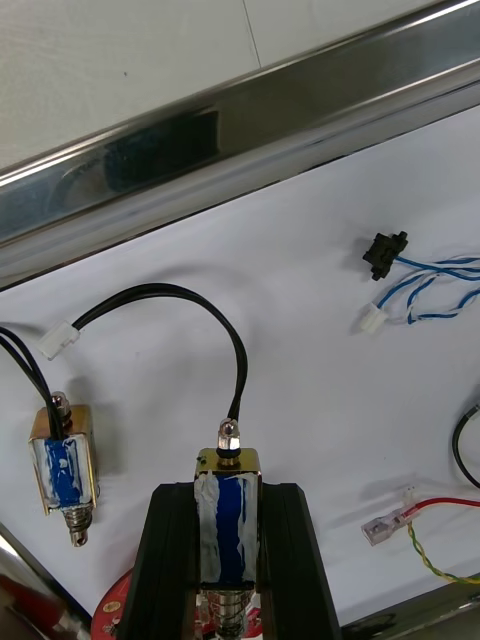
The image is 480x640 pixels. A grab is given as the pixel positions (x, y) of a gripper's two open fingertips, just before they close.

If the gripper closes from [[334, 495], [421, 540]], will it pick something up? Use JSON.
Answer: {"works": false, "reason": "blocked"}

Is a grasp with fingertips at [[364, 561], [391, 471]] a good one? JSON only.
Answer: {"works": true}

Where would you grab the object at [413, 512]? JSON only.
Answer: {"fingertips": [[377, 563], [384, 469]]}

